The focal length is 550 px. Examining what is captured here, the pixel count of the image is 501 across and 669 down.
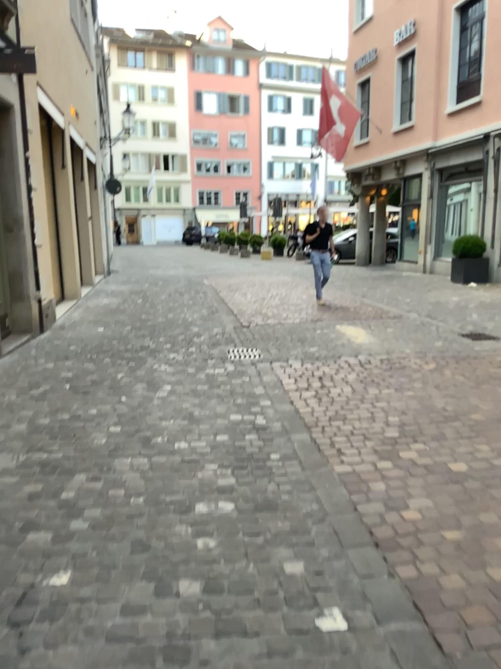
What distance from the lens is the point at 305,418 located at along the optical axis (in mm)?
3938

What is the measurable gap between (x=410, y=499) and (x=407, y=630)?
92 centimetres

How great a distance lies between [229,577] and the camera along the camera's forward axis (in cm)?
212

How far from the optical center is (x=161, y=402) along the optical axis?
4141 millimetres

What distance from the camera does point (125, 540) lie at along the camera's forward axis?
236cm

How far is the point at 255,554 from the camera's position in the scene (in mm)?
2297

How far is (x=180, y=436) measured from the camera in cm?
360

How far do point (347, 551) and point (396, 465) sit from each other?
916 millimetres

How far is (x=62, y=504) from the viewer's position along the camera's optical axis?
8.85ft

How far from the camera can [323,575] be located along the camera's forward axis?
216 centimetres

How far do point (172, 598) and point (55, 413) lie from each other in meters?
2.22

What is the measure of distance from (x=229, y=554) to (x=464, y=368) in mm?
3205

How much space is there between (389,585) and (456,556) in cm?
35

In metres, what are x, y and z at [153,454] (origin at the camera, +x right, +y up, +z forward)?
(-0.58, -0.77, 3.32)

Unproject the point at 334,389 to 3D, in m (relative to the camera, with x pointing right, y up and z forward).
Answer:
(0.68, -0.50, 4.42)

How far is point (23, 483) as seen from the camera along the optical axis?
9.59 ft

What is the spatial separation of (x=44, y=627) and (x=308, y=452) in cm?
187

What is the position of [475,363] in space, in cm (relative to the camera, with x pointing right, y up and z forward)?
(200, -32, 489)
